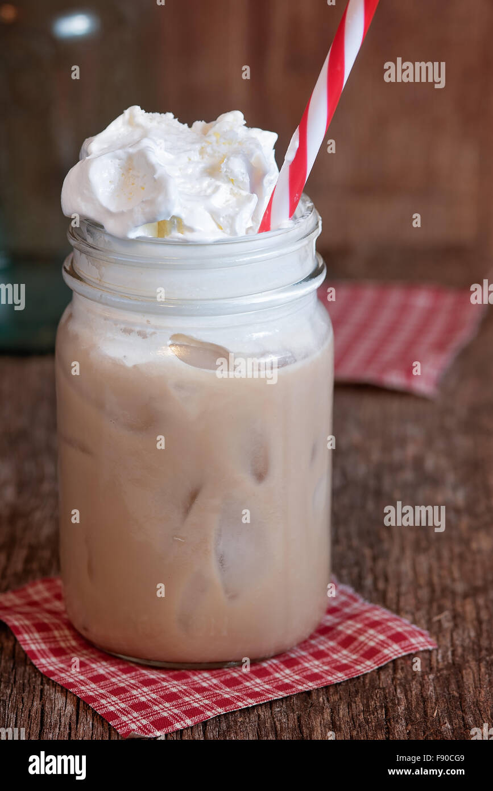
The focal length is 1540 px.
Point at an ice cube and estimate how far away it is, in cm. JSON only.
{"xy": [239, 547], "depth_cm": 44.5}
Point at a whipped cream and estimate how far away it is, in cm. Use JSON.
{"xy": [174, 177], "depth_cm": 41.7}
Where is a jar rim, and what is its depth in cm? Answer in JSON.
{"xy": [193, 247], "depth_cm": 41.5}
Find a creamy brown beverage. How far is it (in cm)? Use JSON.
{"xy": [194, 441], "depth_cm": 43.2}
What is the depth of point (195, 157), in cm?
42.7
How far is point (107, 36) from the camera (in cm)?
65.4
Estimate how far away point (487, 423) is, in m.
0.622
